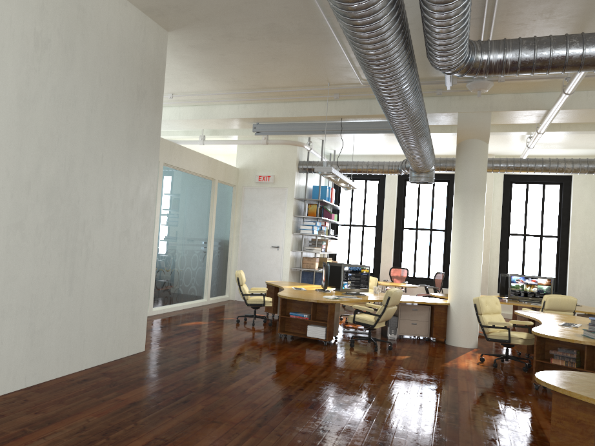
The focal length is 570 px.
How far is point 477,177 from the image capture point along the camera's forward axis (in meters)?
11.1

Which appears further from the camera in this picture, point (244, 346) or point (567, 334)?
point (244, 346)

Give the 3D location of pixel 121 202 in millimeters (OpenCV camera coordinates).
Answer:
(-2153, -254, 6804)

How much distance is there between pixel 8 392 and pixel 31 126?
2562 millimetres

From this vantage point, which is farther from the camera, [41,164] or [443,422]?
[443,422]

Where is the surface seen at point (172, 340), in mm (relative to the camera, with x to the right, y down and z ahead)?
(-1887, 1803, 8597)

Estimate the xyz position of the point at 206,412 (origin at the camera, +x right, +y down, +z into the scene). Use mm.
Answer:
(-833, 1756, 5283)

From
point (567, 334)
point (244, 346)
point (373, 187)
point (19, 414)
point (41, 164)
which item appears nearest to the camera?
point (19, 414)

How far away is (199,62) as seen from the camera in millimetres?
9133

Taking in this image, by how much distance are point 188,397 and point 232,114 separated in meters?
7.48

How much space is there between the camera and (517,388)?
7.99 m

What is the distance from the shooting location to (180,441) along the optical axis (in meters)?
4.44

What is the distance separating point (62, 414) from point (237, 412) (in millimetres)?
1623

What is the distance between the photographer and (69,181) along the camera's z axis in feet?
18.9

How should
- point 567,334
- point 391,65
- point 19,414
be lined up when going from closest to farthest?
point 19,414, point 391,65, point 567,334

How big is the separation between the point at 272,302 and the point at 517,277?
518cm

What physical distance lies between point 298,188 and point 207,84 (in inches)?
212

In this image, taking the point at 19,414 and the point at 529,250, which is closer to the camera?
the point at 19,414

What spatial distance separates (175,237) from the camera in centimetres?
1197

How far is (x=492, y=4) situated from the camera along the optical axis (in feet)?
22.8

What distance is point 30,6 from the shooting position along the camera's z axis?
16.5 ft

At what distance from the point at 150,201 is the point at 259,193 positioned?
303 inches

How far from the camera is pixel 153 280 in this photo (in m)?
10.9
